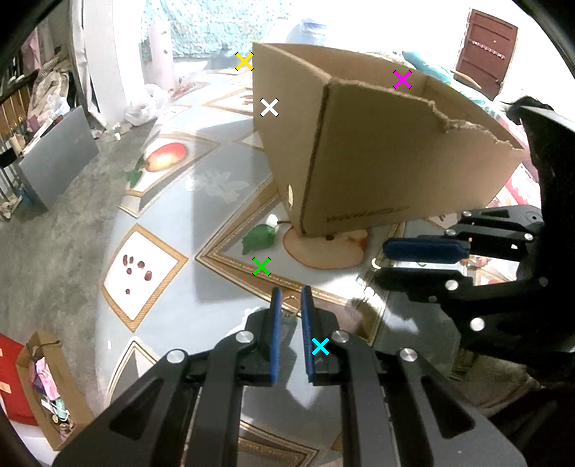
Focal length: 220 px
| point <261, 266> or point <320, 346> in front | point <320, 346> |
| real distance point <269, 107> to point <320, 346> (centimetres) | 18.6 |
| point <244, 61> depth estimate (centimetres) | 150.7 |
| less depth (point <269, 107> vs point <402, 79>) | point <269, 107> |
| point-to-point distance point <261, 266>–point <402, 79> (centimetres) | 36.2 |
